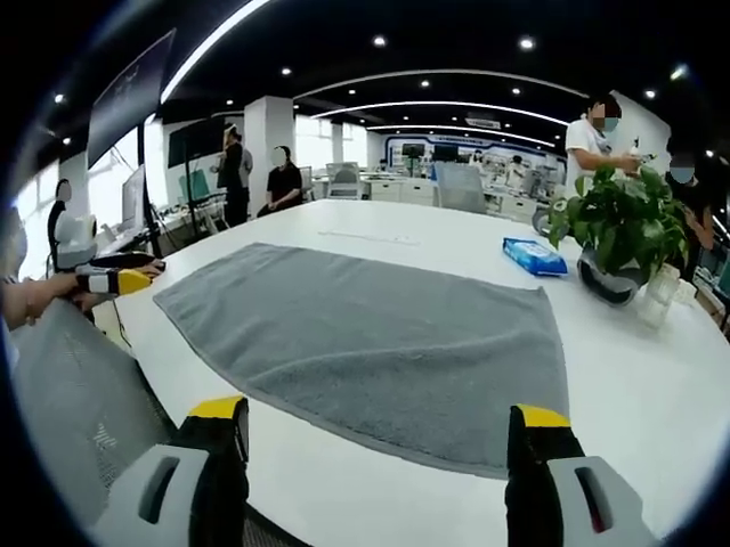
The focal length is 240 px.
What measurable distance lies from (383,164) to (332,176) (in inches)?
135.85

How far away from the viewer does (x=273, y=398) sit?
19.3 centimetres

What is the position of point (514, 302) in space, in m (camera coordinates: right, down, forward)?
(0.225, 0.019, 0.339)

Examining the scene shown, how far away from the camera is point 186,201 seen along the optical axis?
4.452ft

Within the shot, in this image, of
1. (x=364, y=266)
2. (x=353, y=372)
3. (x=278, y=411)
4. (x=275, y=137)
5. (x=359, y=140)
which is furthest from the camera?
(x=359, y=140)

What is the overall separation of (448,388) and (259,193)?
4385mm

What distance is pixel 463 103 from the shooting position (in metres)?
3.635

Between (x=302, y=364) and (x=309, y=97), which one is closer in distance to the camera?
(x=302, y=364)

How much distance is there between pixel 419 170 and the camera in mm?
5150

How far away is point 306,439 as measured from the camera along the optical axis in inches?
6.31

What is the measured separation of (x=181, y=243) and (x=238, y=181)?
41.61 inches

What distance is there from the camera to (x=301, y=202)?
8.575ft

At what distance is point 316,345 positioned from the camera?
10.25 inches

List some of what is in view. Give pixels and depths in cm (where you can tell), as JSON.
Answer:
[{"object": "blue pack", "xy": [534, 255], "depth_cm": 44.1}, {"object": "potted plant", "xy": [622, 235]}, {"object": "towel", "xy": [365, 337], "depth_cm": 27.5}]

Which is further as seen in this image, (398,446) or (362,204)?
(362,204)

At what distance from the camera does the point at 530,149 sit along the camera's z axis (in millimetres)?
4470

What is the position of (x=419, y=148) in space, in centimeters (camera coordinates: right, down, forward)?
(107.9, -340.1, 497.4)

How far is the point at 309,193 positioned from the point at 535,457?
3185 millimetres
